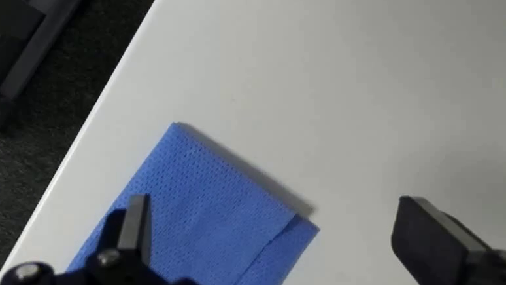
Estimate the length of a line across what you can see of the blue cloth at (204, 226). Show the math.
Physical size ≈ 13.5 cm
Edge pixels: (135, 174), (280, 283)
Size in pixels = √((280 - 135)² + (283 - 174)²) = 181 px
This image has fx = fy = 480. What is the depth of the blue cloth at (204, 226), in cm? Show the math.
Depth = focal length · physical size / size in pixels = 480 · 13.5 / 181 = 35.8 cm
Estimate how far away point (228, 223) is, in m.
0.339
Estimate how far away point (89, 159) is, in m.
0.330
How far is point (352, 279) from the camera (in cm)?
36.6
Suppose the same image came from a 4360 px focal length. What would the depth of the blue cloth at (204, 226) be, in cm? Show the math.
Depth = focal length · physical size / size in pixels = 4360 · 13.5 / 181 = 325.2 cm
